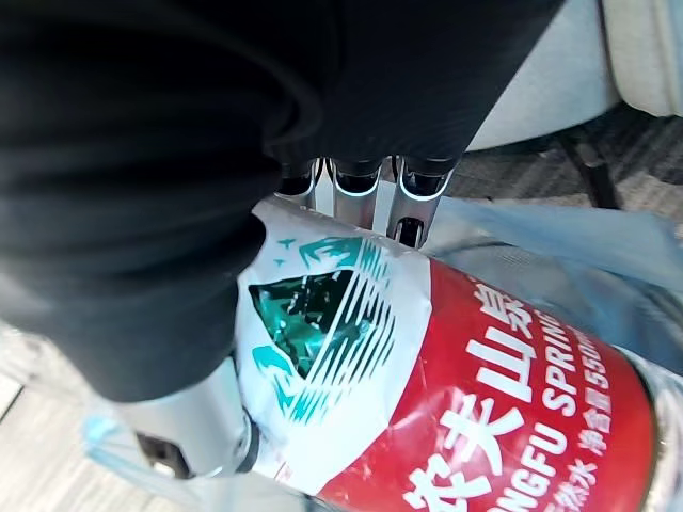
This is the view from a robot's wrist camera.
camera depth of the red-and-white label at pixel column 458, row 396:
85 mm
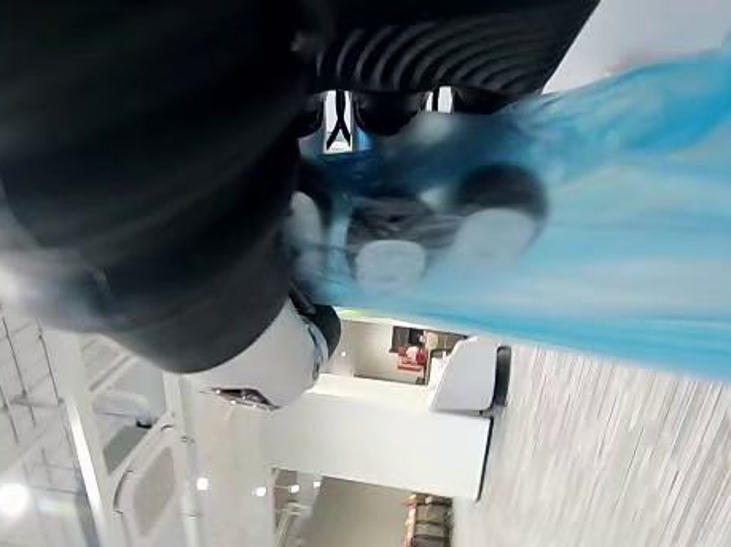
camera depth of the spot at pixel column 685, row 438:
1459 mm
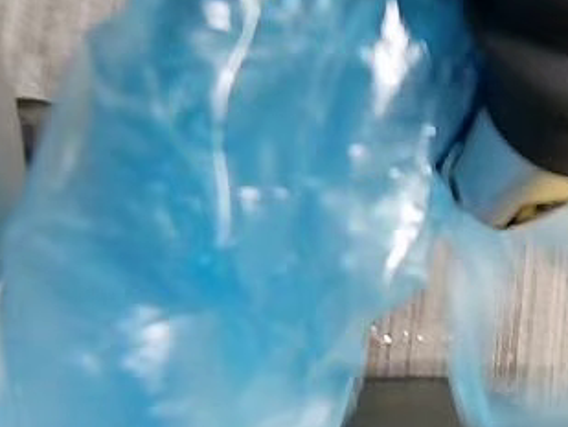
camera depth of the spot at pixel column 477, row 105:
87 mm
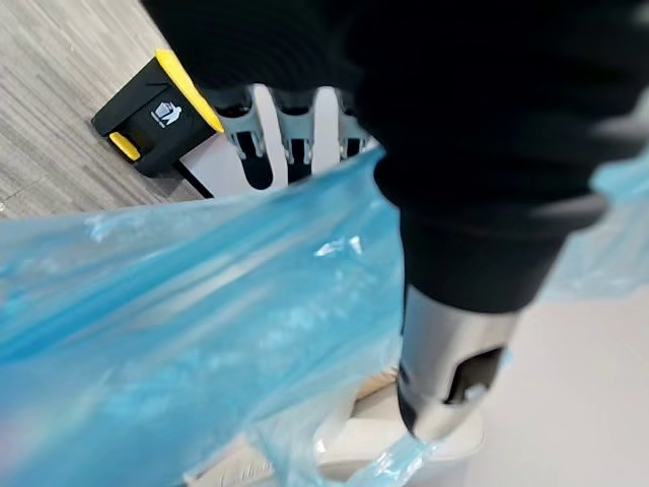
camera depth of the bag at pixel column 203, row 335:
133 mm
